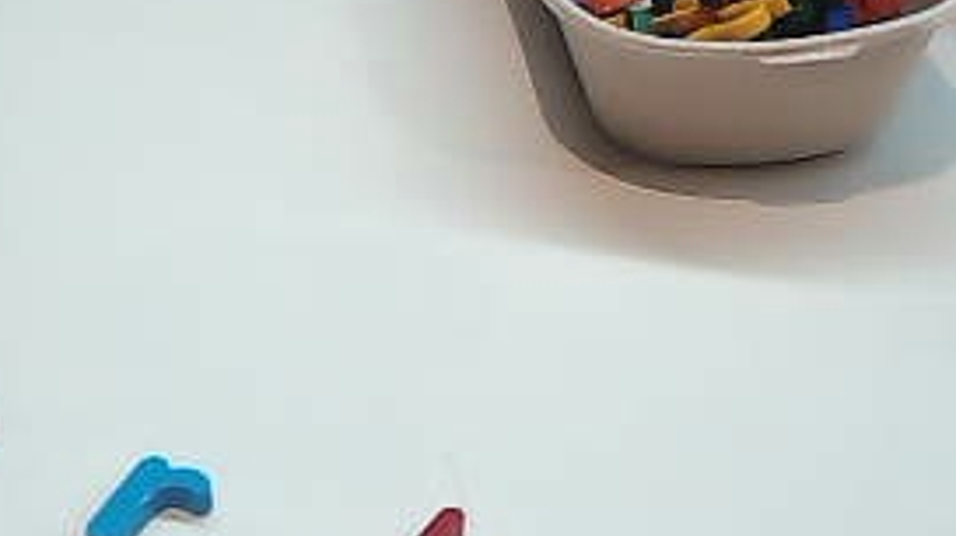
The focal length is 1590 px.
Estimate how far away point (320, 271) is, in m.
0.377
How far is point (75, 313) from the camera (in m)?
0.362
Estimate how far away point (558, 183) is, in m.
0.411
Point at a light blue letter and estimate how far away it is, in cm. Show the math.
Location: (148, 506)
Opposite edges: (86, 530), (205, 470)
Size in the image = √((205 - 86)² + (530 - 470)²) = 133 px
True size ≈ 2.5 cm
Distance = focal length · true size / size in the image = 1590 · 2.5 / 133 = 29.9 cm
